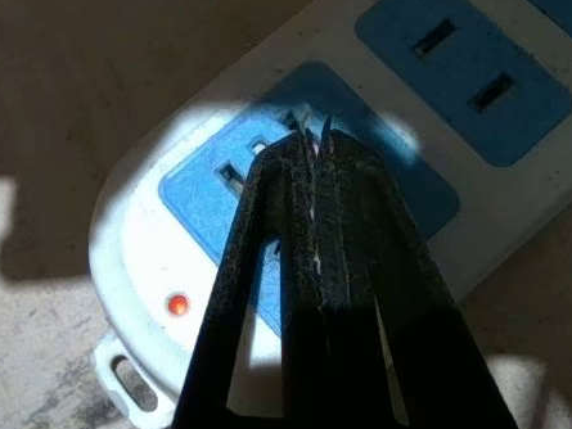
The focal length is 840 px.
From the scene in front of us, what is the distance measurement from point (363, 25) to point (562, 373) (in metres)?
0.076

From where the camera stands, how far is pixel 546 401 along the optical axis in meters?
0.163

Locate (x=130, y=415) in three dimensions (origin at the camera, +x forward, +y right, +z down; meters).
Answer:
(0.156, -0.030, 0.038)

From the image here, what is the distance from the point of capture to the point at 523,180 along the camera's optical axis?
147mm

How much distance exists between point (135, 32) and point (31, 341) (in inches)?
2.82

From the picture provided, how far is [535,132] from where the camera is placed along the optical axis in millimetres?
149

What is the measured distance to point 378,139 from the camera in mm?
147

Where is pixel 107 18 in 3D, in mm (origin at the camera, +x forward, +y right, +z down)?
(188, -41, -44)

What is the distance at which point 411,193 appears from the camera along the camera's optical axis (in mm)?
145

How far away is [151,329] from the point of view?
5.46 inches

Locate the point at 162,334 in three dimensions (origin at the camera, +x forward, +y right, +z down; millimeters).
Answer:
(138, -21, 20)

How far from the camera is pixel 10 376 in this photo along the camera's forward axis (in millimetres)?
164

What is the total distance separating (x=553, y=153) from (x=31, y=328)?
105 mm

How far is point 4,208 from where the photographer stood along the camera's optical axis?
174 mm

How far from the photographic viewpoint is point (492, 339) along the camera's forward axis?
165 millimetres

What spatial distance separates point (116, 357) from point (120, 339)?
0.056 feet

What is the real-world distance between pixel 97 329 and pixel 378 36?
0.079m
